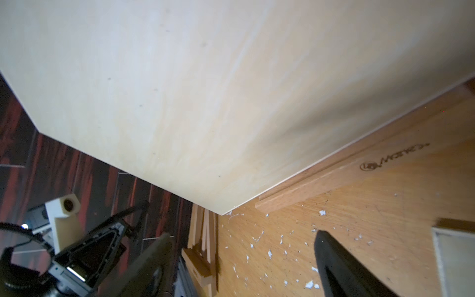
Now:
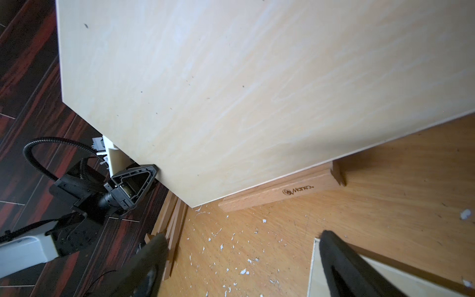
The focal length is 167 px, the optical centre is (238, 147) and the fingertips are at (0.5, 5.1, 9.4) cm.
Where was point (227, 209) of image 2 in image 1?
[268, 209]
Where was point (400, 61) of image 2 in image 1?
out of view
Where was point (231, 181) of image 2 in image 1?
[266, 173]
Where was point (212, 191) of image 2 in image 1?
[242, 192]
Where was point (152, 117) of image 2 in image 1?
[138, 114]
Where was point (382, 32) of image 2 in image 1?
out of view
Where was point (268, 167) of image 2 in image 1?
[322, 137]
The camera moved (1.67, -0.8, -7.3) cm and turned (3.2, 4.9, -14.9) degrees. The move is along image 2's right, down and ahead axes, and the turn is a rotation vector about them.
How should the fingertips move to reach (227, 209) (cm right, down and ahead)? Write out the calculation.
Same point in image 1: (268, 209)
Lens distortion: small, but non-square pixels can throw off triangulation
Depth ≈ 33.0 cm
Right of the camera ≈ -2.1 cm
Down from the camera ≈ 11.4 cm
Offset = (right, down, depth) - fingertips = (-2.1, 11.4, 33.0) - (0.5, 5.1, 9.4) = (-2.6, 6.3, 23.6) cm
Between the fingers? no
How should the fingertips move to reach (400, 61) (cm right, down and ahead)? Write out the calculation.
Same point in image 1: out of view, so can't triangulate
Depth ≈ 10.5 cm
Right of the camera ≈ 10.3 cm
Down from the camera ≈ -5.1 cm
Offset = (right, down, depth) - fingertips = (10.3, -5.1, 10.5) - (0.5, 5.1, 9.4) = (9.8, -10.2, 1.1) cm
Between the fingers? no
